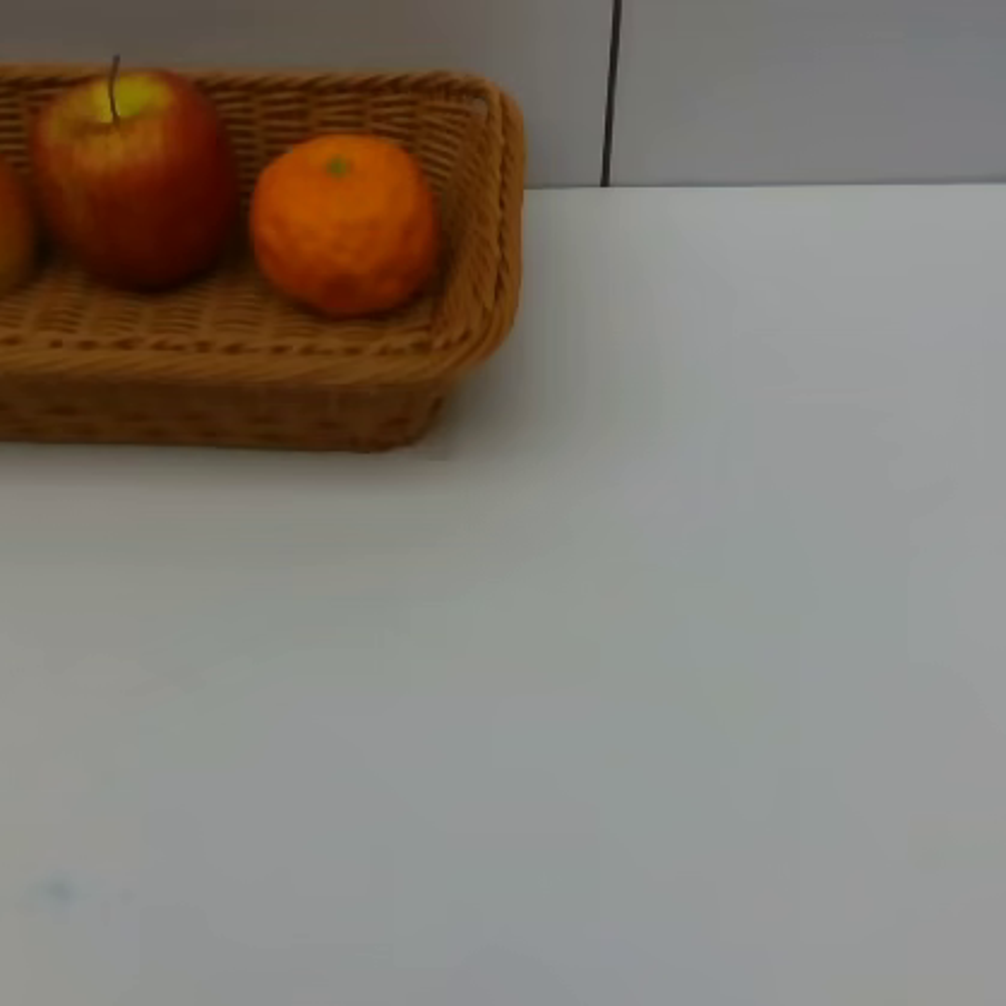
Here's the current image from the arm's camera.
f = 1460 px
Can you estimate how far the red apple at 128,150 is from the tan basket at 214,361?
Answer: 11.9 cm
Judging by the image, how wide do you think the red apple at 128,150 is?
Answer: 8.0 cm
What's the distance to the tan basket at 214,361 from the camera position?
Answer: 50.2 cm
